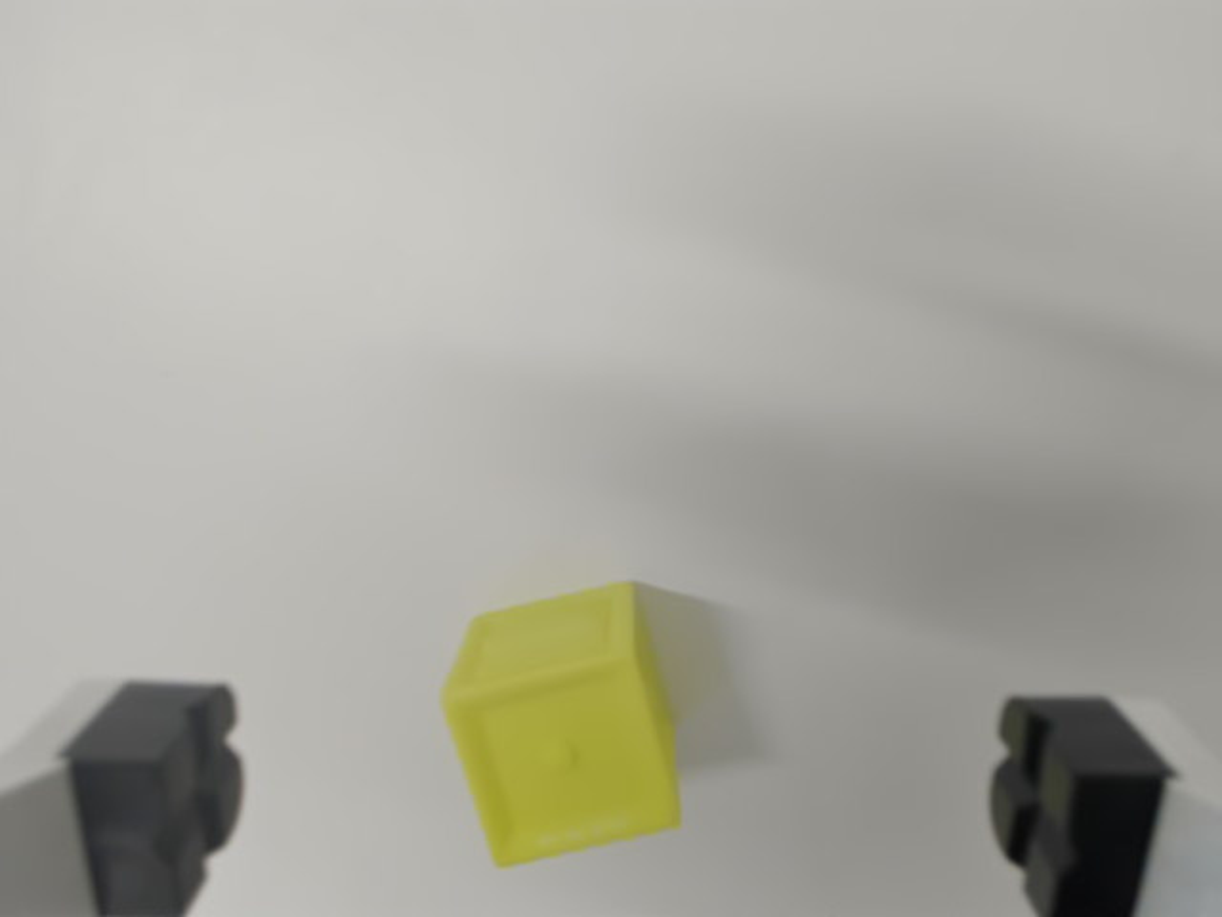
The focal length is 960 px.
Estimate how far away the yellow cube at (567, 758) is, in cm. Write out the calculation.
Real span ≈ 7.1 cm
Edge pixels: (532, 605), (588, 845)
Span in pixels = sqrt((588 - 532)^2 + (845 - 605)^2) = 246 px
Distance = focal length * real span / span in pixels = 960 * 7.1 / 246 = 27.7 cm
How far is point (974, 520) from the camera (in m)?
0.301
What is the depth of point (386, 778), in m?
0.322
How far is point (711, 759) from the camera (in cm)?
31.9
